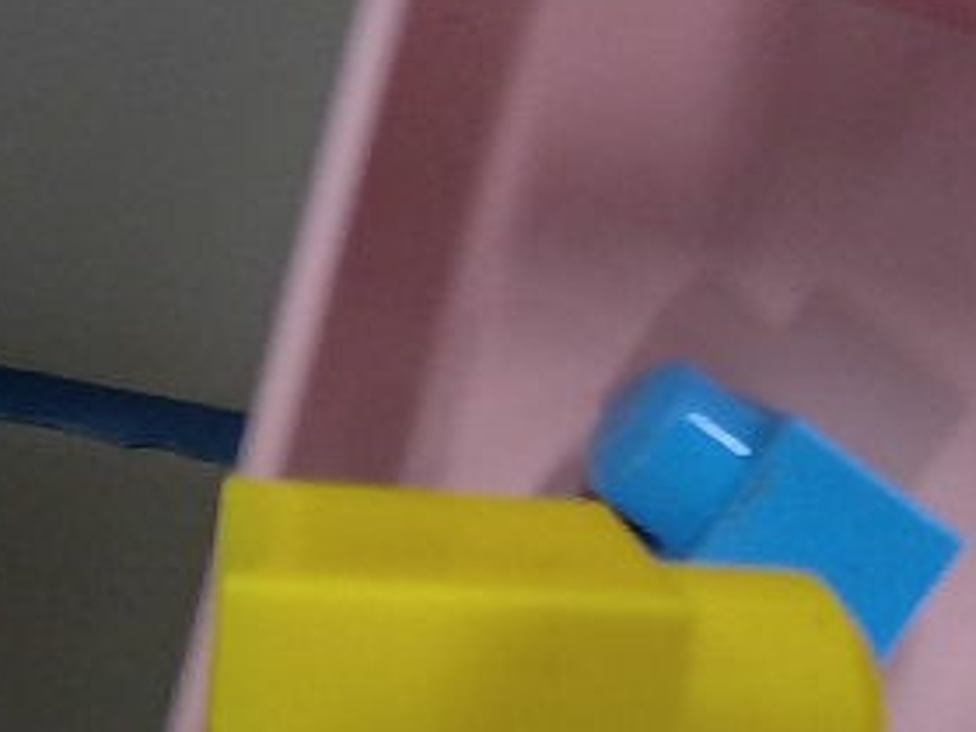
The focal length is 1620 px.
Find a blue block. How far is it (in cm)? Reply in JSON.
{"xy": [729, 481], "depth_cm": 26.6}
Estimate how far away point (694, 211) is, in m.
0.296
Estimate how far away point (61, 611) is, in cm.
28.7
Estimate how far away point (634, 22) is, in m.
0.291
